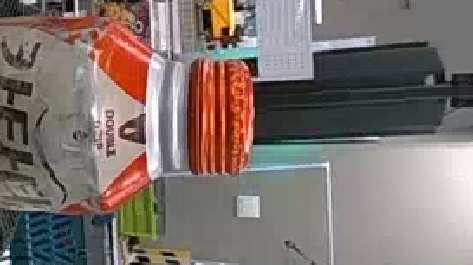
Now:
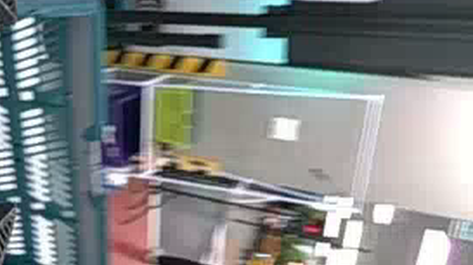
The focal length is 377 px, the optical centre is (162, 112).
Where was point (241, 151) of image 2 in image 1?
[210, 235]
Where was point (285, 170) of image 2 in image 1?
[255, 248]
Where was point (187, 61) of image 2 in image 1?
hidden
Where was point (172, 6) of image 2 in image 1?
hidden
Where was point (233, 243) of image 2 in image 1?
out of view
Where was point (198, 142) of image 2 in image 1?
[166, 232]
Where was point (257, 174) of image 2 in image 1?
[229, 256]
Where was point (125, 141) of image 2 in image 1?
hidden
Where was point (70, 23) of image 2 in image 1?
hidden
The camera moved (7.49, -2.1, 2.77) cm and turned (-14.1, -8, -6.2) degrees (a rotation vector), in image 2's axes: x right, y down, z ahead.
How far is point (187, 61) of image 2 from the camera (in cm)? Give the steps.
In image 1: hidden, so can't triangulate
Depth by eye ~ 224.6 cm
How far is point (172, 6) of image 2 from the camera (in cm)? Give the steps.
In image 1: hidden, so can't triangulate
Depth by eye ~ 223.7 cm
